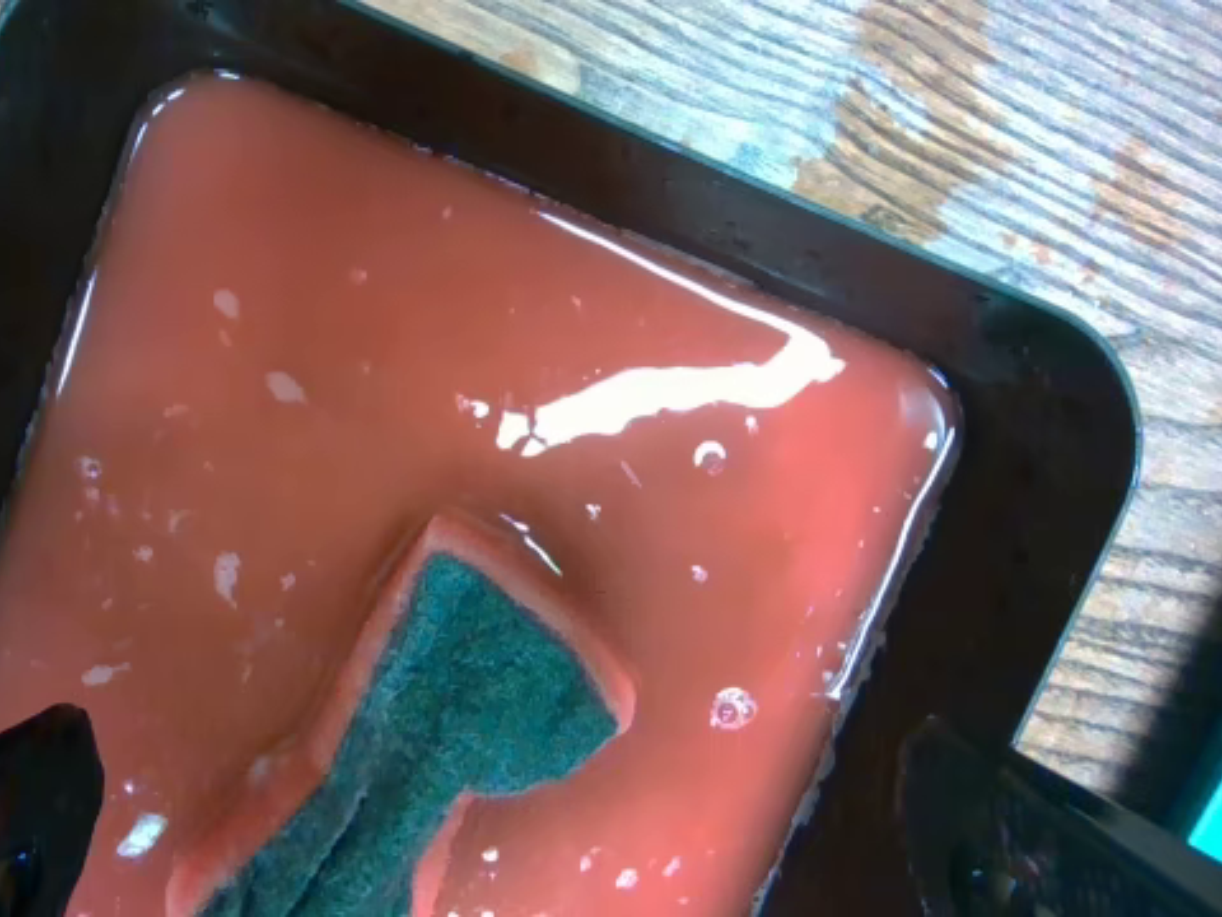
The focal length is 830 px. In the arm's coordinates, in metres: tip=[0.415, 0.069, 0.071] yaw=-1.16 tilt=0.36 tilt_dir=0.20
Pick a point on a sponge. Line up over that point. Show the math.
Sponge: pixel (479, 701)
Spot straight below the gripper: (475, 635)
Error right in the picture ≈ 0.001 m
Error up in the picture ≈ -0.011 m
Picture right, in the arm's axes = (cos(yaw), sin(yaw)) = (cos(-1.16), sin(-1.16)) = (0.399, -0.917)
Picture up, in the arm's axes = (-sin(yaw), cos(yaw)) = (0.917, 0.399)
Move = error right × picture right + error up × picture up = 0.001 × (0.399, -0.917) + (-0.011) × (0.917, 0.399) = (-0.010, -0.005) m
New position = tip + move = (0.415, 0.069) + (-0.010, -0.005) = (0.405, 0.064) m
Distance to move = √((-0.010)² + (-0.005)²) = 0.011 m
Lined up before moving (within 0.02 m)? 0.011 < 0.02, so yes
